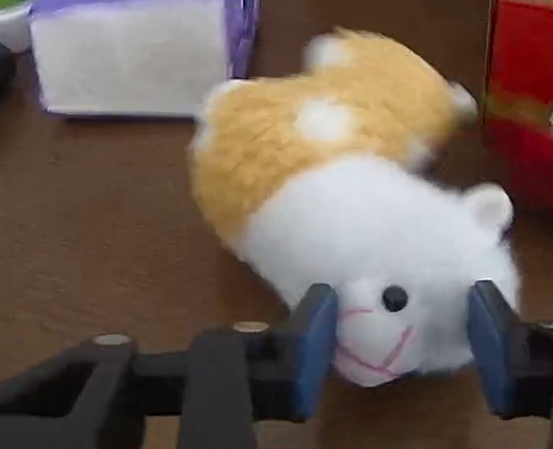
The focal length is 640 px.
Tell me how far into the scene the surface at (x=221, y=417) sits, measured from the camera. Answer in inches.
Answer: Its depth is about 3.2 inches.
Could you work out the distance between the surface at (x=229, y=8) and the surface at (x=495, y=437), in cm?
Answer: Around 20.9 centimeters, point to point.
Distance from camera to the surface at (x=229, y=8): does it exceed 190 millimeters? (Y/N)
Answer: Y
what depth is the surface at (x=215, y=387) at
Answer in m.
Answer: The surface at (x=215, y=387) sits about 0.088 meters away.
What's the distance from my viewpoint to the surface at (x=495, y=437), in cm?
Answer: 16.4 centimeters from the camera.
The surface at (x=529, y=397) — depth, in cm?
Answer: 9.8 centimeters.
